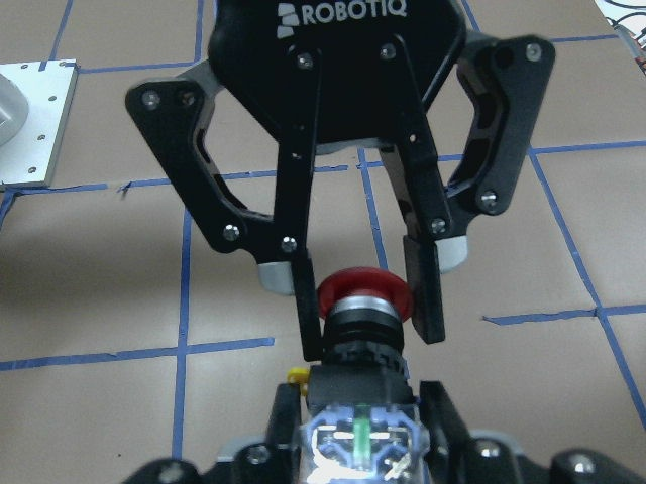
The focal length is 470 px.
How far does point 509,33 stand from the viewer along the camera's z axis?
79.7 centimetres

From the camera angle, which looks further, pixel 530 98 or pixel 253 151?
pixel 253 151

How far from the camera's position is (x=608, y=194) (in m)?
0.624

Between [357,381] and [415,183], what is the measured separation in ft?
0.219

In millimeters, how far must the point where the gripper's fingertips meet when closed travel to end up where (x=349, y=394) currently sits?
25

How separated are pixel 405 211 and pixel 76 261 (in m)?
0.526

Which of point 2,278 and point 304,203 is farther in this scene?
point 2,278

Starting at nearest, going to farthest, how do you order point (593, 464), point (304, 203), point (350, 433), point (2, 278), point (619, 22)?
point (593, 464) < point (350, 433) < point (304, 203) < point (2, 278) < point (619, 22)

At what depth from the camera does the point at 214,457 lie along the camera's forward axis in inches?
18.17

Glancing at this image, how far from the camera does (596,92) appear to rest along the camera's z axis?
2.374 feet

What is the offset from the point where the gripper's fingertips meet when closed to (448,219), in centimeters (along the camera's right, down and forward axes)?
(3.1, -6.5, 0.1)

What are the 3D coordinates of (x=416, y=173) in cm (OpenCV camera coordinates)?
(3.0, -2.3, 15.6)

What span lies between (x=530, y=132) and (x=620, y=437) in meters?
0.451

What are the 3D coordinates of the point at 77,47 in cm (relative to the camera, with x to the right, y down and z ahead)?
(-41.6, -32.7, 78.5)

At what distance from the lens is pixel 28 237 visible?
59.3cm

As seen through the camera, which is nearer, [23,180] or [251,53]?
[251,53]

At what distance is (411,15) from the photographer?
0.474 ft

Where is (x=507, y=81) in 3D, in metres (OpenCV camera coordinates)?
(0.059, -0.053, 0.153)

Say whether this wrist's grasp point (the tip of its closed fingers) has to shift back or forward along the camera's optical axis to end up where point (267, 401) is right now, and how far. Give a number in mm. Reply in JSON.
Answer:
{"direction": "forward", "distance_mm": 328}

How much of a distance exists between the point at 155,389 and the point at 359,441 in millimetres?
423

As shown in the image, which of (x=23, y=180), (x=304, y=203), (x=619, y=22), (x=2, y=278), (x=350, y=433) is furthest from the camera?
(x=619, y=22)

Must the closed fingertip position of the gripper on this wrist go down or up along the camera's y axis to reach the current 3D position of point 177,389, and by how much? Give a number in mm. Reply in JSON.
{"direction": "down", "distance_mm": 98}

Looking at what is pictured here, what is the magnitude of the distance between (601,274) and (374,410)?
53.2cm

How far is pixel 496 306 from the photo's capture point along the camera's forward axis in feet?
1.780

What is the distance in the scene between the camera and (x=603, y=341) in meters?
0.520

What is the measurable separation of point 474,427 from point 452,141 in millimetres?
388

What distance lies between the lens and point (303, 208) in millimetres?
154
